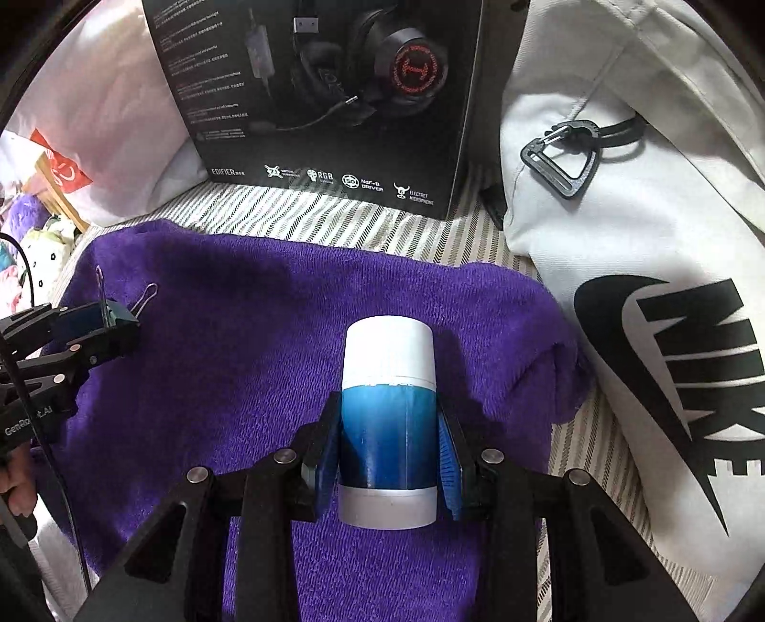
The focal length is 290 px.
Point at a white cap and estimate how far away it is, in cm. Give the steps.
Pixel: (386, 348)
Edge pixels: (345, 352), (433, 353)
Apparent span = √((433 - 345)² + (353 - 352)²) = 88 px
Physical span ≈ 3.3 cm
Distance from the camera = focal length · physical span / apparent span = 290 · 3.3 / 88 = 10.9 cm
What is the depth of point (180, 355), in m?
0.137
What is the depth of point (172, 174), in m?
0.184
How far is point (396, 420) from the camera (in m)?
0.092
